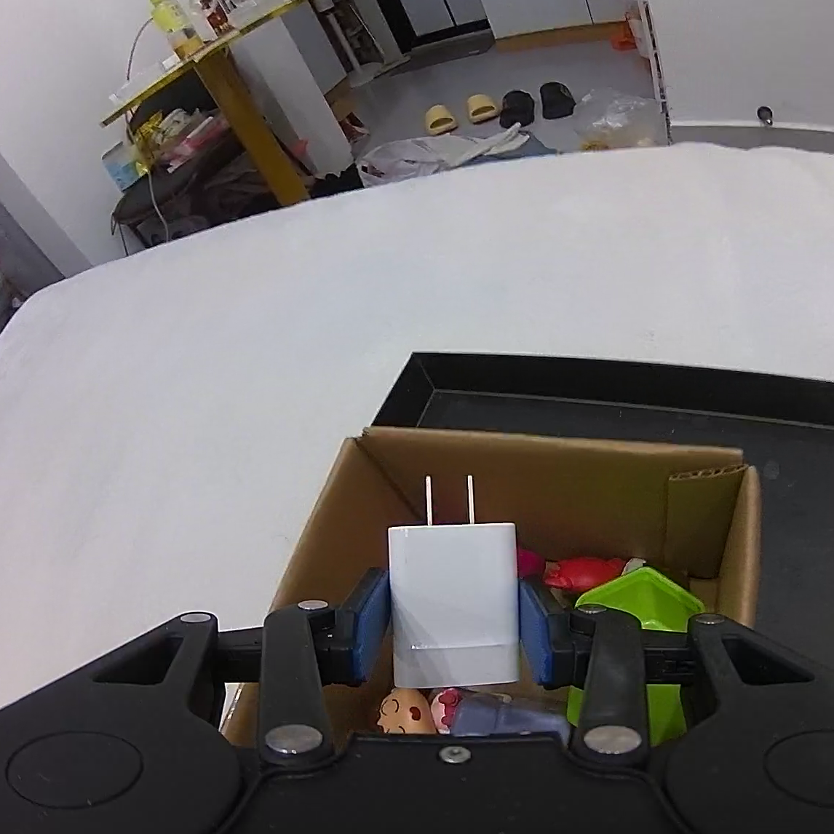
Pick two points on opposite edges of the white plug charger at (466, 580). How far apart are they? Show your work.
Actual size ≈ 3.0 cm
Edges: (391, 583), (517, 579)
Size in the image = √((517 - 391)² + (583 - 579)²) = 126 px
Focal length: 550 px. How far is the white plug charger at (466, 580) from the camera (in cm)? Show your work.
Depth = focal length × actual size / size in the image = 550 × 3.0 / 126 = 13.1 cm
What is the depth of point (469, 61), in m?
2.035
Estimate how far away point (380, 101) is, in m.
2.058
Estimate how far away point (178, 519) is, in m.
0.375
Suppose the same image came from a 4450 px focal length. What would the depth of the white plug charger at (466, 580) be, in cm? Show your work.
Depth = focal length × actual size / size in the image = 4450 × 3.0 / 126 = 106.0 cm
